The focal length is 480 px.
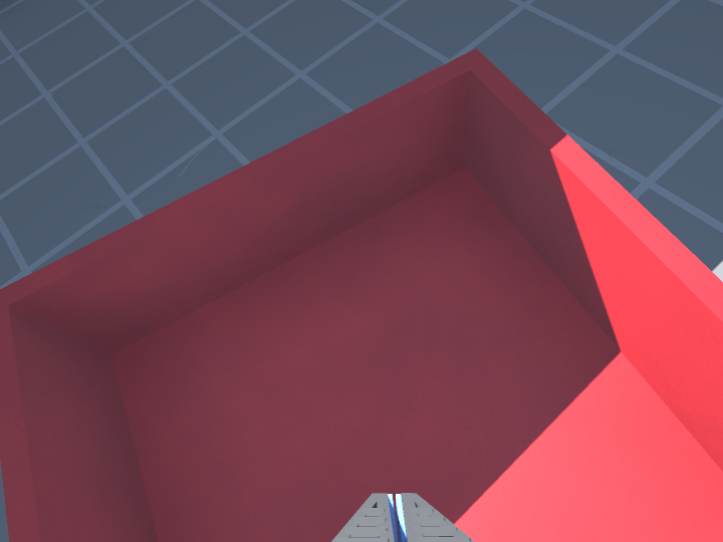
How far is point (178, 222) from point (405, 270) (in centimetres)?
8.4

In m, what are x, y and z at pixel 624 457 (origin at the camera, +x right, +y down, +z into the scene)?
(0.080, 0.056, 0.145)

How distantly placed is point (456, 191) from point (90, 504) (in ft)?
0.539

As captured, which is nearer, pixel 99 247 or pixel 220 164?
pixel 99 247

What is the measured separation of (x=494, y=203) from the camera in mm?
192

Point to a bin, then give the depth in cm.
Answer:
(375, 344), 17.3 cm

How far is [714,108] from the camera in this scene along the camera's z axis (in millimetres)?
199

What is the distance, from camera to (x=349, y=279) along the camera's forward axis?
187mm

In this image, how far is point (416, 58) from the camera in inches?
9.48

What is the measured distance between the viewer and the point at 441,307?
175 millimetres

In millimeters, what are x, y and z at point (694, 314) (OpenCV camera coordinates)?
(82, 11, 117)

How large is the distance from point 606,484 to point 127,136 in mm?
259

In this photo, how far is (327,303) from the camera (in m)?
0.183

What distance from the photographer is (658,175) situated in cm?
18.9

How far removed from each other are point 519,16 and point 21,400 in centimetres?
26.4

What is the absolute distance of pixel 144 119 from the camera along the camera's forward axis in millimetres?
252

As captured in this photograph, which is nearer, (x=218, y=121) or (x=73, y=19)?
(x=218, y=121)

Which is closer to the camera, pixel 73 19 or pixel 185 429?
pixel 185 429
